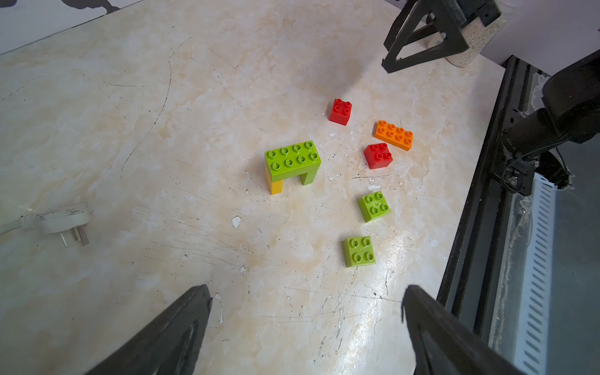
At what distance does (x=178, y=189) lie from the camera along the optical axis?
0.276m

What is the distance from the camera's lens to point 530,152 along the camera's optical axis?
35.3cm

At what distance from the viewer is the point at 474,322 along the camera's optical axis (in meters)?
0.259

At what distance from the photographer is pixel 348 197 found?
0.307 metres

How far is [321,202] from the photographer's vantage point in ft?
0.977

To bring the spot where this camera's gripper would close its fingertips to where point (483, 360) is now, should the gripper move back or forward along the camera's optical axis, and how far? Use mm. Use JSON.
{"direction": "back", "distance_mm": 39}

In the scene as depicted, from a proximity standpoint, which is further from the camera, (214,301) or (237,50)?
(237,50)

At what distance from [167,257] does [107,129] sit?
0.658ft

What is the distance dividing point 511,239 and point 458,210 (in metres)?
0.080

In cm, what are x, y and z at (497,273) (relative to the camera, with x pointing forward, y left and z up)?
(28.7, -26.8, -12.1)

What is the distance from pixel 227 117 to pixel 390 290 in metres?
0.329

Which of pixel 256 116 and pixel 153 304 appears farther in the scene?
pixel 256 116

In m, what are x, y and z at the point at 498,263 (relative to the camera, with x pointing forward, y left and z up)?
(0.293, -0.276, -0.111)

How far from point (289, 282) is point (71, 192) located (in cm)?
28.5

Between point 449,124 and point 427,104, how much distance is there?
54 mm

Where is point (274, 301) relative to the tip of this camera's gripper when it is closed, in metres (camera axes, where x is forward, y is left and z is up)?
(0.144, 0.031, -0.080)

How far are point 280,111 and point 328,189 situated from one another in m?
0.153

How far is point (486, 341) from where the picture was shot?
0.250 meters

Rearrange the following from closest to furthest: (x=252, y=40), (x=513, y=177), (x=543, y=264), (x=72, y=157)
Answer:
(x=72, y=157) < (x=543, y=264) < (x=513, y=177) < (x=252, y=40)

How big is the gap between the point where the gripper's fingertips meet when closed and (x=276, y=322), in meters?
0.169

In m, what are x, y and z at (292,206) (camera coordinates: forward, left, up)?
(0.289, 0.013, -0.034)

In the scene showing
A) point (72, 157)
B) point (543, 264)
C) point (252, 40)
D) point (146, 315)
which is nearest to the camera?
point (146, 315)

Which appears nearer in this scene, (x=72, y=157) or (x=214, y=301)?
(x=214, y=301)

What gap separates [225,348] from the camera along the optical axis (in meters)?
0.215

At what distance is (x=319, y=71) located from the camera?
41.2 cm

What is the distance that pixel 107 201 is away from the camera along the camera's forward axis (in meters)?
0.257

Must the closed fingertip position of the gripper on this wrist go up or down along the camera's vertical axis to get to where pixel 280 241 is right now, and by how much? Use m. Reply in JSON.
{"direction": "down", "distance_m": 0.023}
